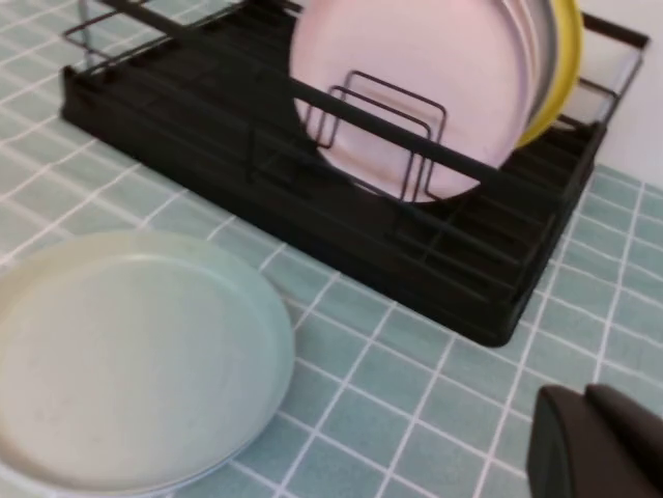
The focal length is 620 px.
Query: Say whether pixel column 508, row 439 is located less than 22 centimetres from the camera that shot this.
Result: No.
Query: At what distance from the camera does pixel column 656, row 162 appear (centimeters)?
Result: ~55.1 centimetres.
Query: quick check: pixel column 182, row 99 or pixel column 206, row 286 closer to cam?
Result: Pixel column 206, row 286.
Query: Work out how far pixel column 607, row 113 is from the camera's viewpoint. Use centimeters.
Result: ~53.1 centimetres.
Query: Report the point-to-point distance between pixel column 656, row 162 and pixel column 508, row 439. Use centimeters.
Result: ~32.4 centimetres.
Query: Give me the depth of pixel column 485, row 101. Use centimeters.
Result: ~41.2 centimetres.
